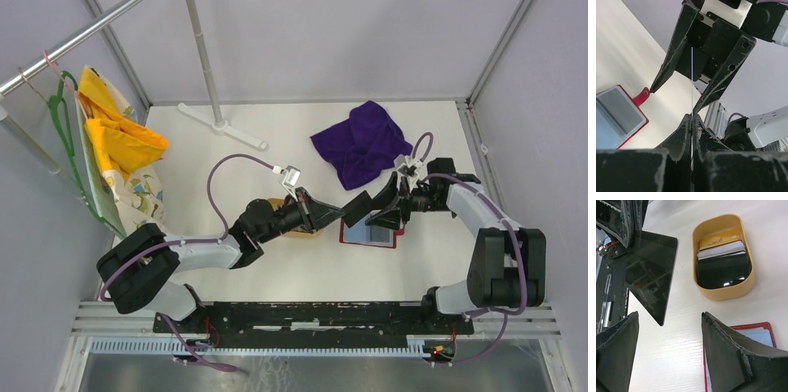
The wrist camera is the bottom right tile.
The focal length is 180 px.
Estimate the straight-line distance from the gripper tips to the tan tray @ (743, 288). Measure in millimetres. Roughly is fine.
~177 millimetres.

